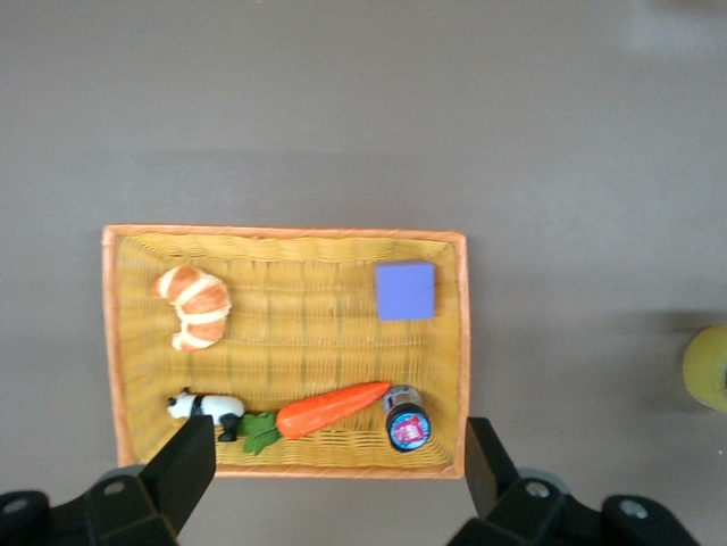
Is the spot at pixel (667,449) nearer to the camera than the spot at pixel (26,24), or the other way round? Answer: Looks like the spot at pixel (26,24).
Compute the depth of the tape at (710,366) in camera coordinates. Use mm. Answer: 536 mm from the camera.
dist the tape at (710,366) to the spot at pixel (294,436) in mm? Answer: I'd say 515 mm.
Quick one: depth of the spot at pixel (294,436) in mm? Answer: About 523 mm from the camera.
Tell me the distance from the viewpoint to the spot at pixel (682,421). Use mm. Answer: About 580 mm from the camera.
Tell me the distance from the viewpoint to the spot at pixel (358,131). Use mm. Answer: Approximately 531 mm.
The spot at pixel (446,185) — depth in mm? Answer: That's 541 mm.
how far the spot at pixel (446,185) from the spot at pixel (26,24)
Use mm. Answer: 523 mm or so.
